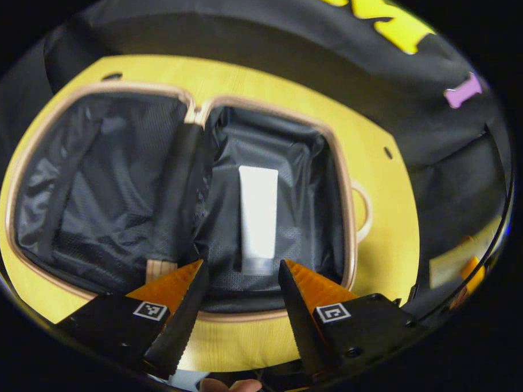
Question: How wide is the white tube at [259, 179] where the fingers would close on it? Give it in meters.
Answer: roughly 0.045 m

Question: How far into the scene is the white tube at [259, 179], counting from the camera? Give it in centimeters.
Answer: roughly 24.5 cm

